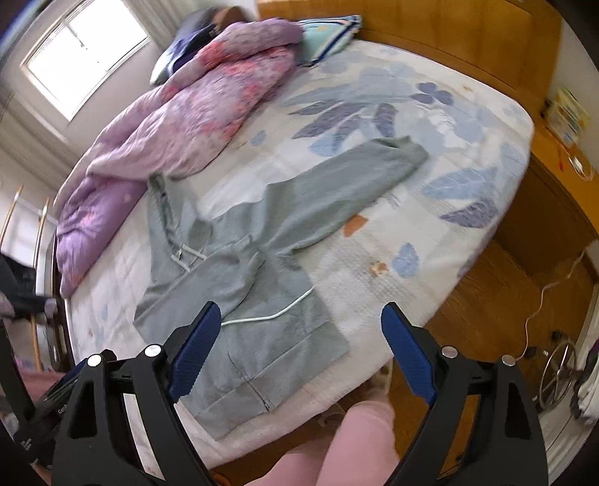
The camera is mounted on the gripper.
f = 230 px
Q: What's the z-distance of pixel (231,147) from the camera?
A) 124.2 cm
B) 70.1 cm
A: B
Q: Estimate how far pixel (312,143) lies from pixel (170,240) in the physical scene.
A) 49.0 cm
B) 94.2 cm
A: A
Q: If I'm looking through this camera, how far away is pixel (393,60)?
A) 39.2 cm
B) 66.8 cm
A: B
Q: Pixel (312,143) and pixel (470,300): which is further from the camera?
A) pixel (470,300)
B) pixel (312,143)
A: A
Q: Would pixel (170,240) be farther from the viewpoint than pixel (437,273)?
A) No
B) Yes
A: B
